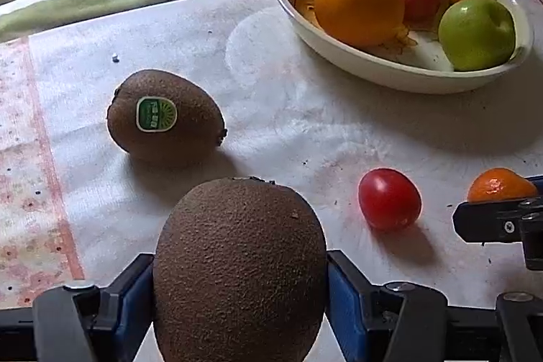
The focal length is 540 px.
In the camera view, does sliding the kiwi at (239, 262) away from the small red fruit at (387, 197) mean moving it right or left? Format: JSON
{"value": "left"}
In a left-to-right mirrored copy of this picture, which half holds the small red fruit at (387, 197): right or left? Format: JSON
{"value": "left"}
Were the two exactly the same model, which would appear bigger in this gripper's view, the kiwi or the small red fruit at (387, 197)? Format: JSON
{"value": "the kiwi"}
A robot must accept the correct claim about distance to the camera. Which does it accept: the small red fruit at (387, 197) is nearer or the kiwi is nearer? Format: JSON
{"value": "the kiwi is nearer"}
